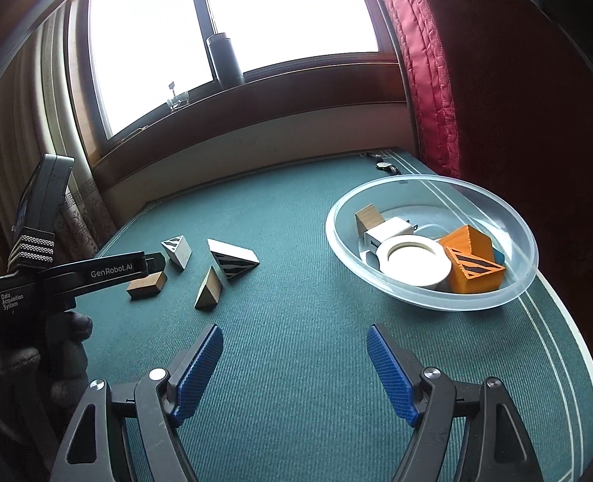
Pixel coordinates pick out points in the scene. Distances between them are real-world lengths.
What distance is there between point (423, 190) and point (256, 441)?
0.345 metres

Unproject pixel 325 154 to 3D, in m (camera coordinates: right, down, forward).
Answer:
(0.076, -0.228, 0.585)

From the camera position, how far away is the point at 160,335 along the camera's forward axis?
0.649ft

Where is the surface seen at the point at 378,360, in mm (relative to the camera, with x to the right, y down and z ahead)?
(38, 54, 92)

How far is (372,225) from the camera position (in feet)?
0.809

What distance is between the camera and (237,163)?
1.991 ft

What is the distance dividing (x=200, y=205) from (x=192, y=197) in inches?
3.32

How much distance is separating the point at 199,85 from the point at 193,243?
1.781 ft

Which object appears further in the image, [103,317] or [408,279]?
[103,317]

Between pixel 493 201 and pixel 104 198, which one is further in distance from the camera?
pixel 104 198

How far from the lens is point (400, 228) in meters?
0.215

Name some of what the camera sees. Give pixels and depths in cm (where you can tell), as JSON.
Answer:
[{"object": "orange block", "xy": [474, 264], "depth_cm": 14.6}, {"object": "white ring", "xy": [413, 264]}, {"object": "clear bowl", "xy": [523, 232]}]

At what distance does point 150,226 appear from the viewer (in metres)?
0.475

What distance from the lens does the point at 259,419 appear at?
12.0 centimetres

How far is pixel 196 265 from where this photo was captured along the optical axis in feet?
0.949

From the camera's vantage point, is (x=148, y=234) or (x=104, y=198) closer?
(x=148, y=234)

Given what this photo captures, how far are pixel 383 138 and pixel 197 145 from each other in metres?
0.501

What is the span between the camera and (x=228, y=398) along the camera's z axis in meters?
0.136
